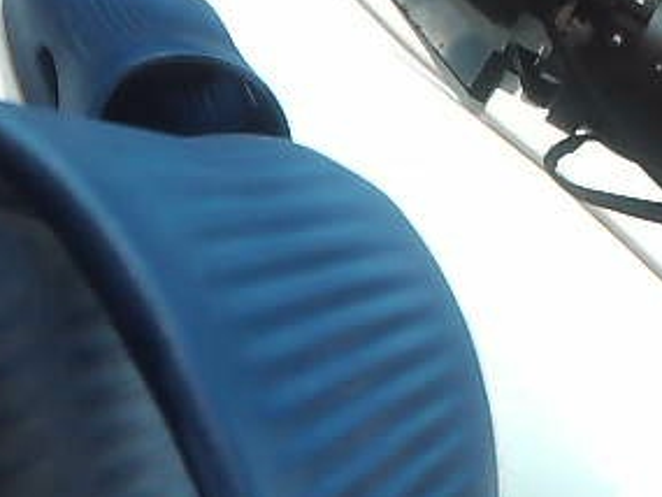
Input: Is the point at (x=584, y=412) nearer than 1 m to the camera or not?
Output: Yes
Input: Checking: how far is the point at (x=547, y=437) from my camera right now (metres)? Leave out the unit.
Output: 0.54
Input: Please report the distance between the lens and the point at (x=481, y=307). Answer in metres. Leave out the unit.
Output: 0.57
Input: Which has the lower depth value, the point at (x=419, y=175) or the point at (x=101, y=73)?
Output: point at (x=101, y=73)
